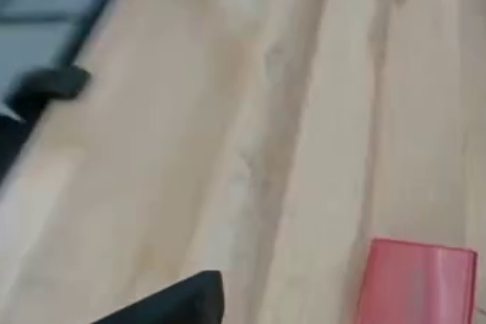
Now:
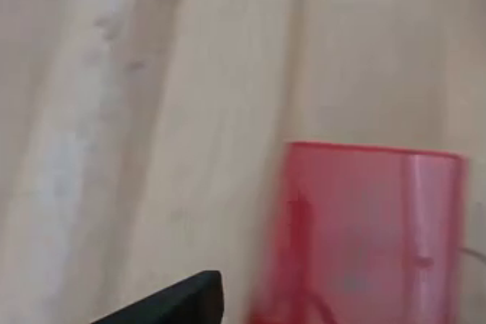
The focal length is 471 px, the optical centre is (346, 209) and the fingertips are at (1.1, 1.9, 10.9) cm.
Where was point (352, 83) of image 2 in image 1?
[407, 203]
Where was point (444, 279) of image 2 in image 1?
[465, 320]
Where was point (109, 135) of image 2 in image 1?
[248, 226]
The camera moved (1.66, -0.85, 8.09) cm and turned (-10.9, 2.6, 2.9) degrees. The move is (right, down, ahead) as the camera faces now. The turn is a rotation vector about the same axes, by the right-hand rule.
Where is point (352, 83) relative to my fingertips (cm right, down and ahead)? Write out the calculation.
Match in image 1: (407, 203)
Lens distortion: small
With the camera's turn undone = (407, 203) rotated by (10.9, -2.6, -2.9) degrees = (384, 110)
Parallax in x = 384 - 352 = 32 px
Pixels from centre = 384 - 346 = 38 px
Depth = (focal length · move right - pixels from centre · move ahead) / parallax = (471 · 1.66 - 38 · 8.09) / 32 = (781.86 - 307.42) / 32 = 474.44 / 32 = 14.8 cm
Right of the camera = (x - centre x) · depth / focal length = (352 - 346) · 14.8 / 471 = 0.2 cm
Down from the camera = (y - centre y) · depth / focal length = (83 - 209) · 14.8 / 471 = -4.0 cm
Offset = (right, down, depth) - fingertips = (0.2, -4.0, 14.8) - (1.1, 1.9, 10.9) = (-0.9, -5.9, 3.9) cm
Between the fingers? no
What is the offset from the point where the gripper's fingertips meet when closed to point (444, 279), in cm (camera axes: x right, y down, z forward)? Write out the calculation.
Match in image 1: (465, 320)
Lens distortion: small
With the camera's turn undone = (465, 320) rotated by (10.9, -2.6, -2.9) degrees = (443, 222)
Parallax in y = 222 - 279 = -57 px
Pixels from centre = 222 - 209 = 13 px
Depth = (focal length · move down - pixels from centre · move ahead) / parallax = (471 · (-0.85) - 13 · 8.09) / (-57) = (-400.35 - 105.17) / (-57) = -505.52 / (-57) = 8.9 cm
Right of the camera = (x - centre x) · depth / focal length = (444 - 346) · 8.9 / 471 = 1.9 cm
Down from the camera = (y - centre y) · depth / focal length = (279 - 209) · 8.9 / 471 = 1.3 cm
Offset = (right, down, depth) - fingertips = (1.9, 1.3, 8.9) - (1.1, 1.9, 10.9) = (0.8, -0.6, -2.0) cm
Between the fingers? maybe
